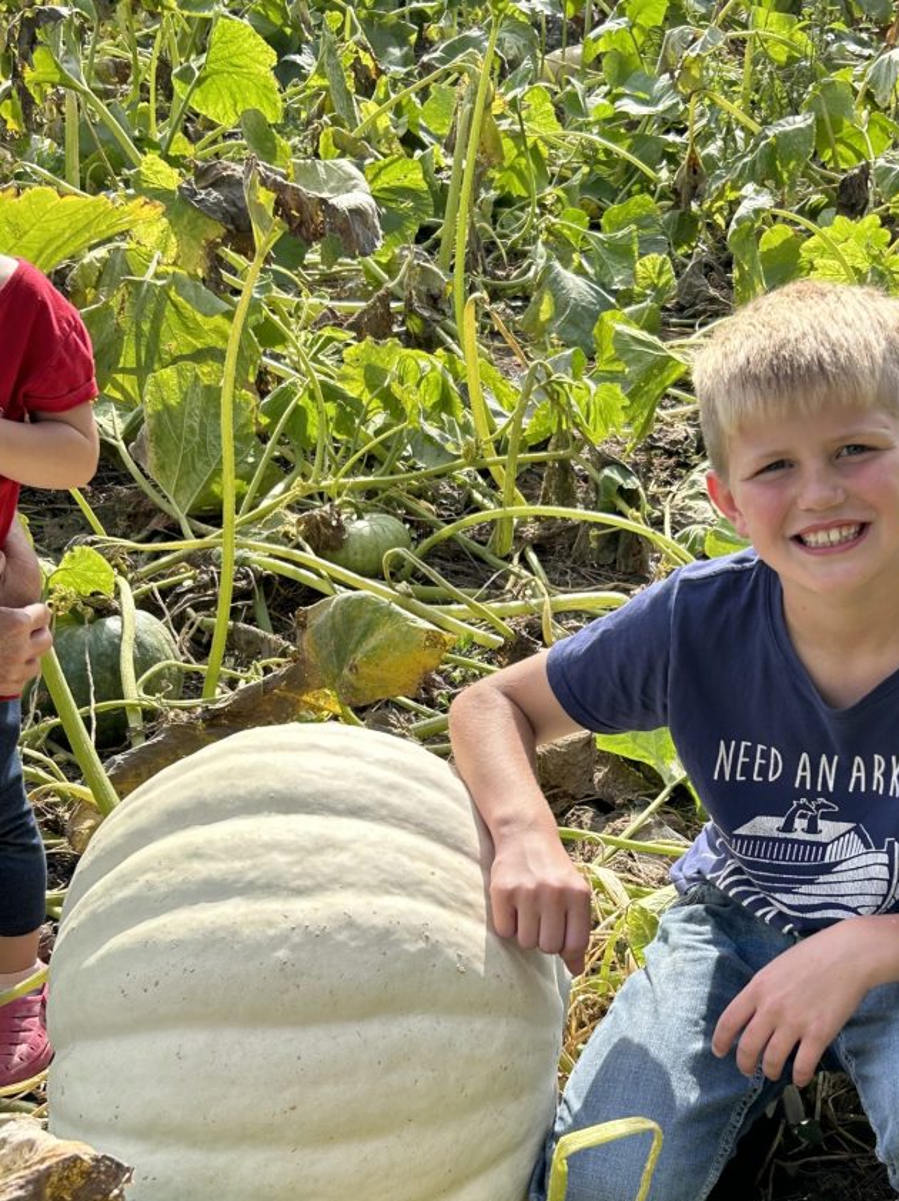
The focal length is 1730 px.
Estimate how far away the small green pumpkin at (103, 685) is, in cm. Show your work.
Opposite edges: (68, 625), (118, 745)
Actual size: about 17.6 cm
Size in pixels = sqrt((118 - 68)^2 + (745 - 625)^2) = 130 px
Depth = focal length * actual size / size in pixels = 1730 * 17.6 / 130 = 234.2 cm
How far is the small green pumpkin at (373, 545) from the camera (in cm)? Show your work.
Opposite edges: (390, 515), (354, 573)
Actual size: about 10.2 cm
Size in pixels = sqrt((390 - 354)^2 + (573 - 515)^2) = 68 px
Depth = focal length * actual size / size in pixels = 1730 * 10.2 / 68 = 259.5 cm
